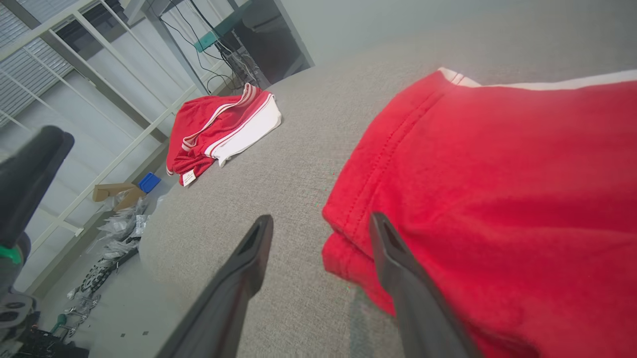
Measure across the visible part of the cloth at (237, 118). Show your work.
Real size ≈ 21.1 cm
Edge pixels: (169, 150), (274, 102)
Size in the image = √((274 − 169)² + (150 − 102)²) = 115 px
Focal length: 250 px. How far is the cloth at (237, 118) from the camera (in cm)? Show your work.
Depth = focal length × real size / size in the image = 250 × 21.1 / 115 = 45.9 cm
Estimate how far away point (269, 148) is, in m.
0.33
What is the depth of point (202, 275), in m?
0.26
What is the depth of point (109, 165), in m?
2.21
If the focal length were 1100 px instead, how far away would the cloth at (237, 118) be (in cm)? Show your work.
Depth = focal length × real size / size in the image = 1100 × 21.1 / 115 = 201.8 cm
